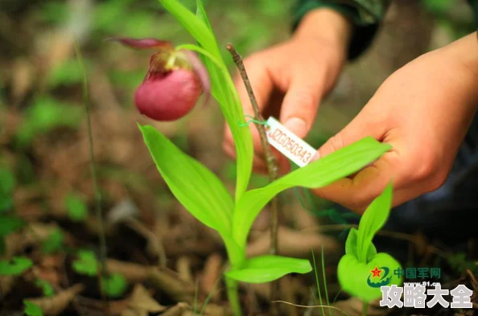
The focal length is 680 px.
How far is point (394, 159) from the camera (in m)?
0.552
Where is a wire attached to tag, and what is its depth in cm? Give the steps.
Location: (253, 121)
Endpoints: (239, 121), (268, 124)
Size in pixels = √((268 - 239)² + (124 - 121)²) = 29 px
True size ≈ 2.5 cm
Distance from the camera = focal length × true size / size in pixels = 680 × 2.5 / 29 = 58.6 cm
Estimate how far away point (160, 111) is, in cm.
53.0
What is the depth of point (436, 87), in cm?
55.2
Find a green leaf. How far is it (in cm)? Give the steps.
Location: (306, 180)
Endpoints: (232, 219), (389, 145)
Size in pixels = √((389 - 232)² + (219 - 145)²) = 174 px
True size ≈ 13.3 cm
Distance from the camera = focal length × true size / size in pixels = 680 × 13.3 / 174 = 52.0 cm
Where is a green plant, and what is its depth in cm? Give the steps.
Location: (368, 254)
Endpoints: (361, 299), (390, 183)
Size in pixels = √((390 - 361)² + (299 - 183)²) = 120 px
True size ≈ 9.2 cm
Distance from the camera = focal length × true size / size in pixels = 680 × 9.2 / 120 = 52.1 cm
